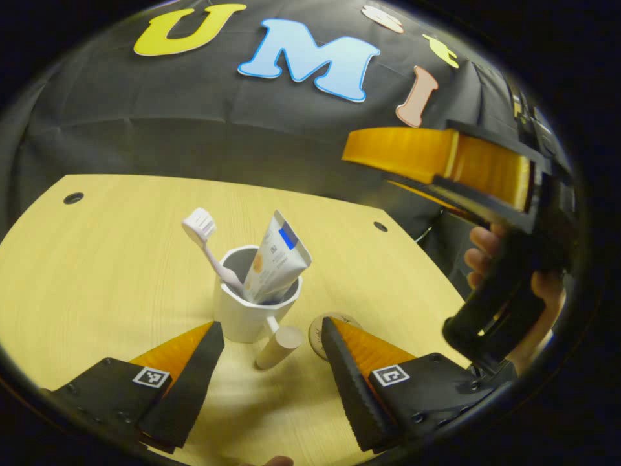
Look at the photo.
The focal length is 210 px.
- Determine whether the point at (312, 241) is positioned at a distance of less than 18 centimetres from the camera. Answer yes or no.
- no
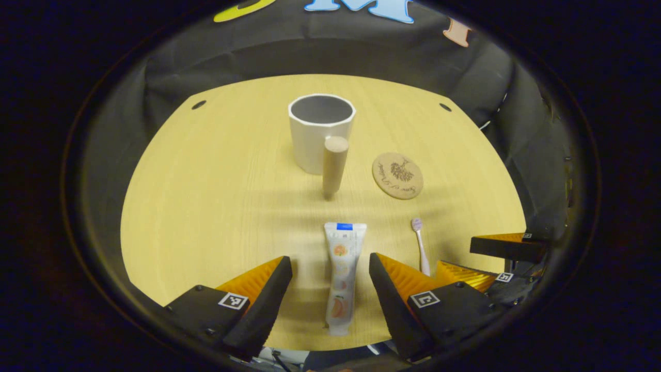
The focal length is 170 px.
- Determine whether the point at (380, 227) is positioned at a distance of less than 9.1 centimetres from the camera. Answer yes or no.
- no
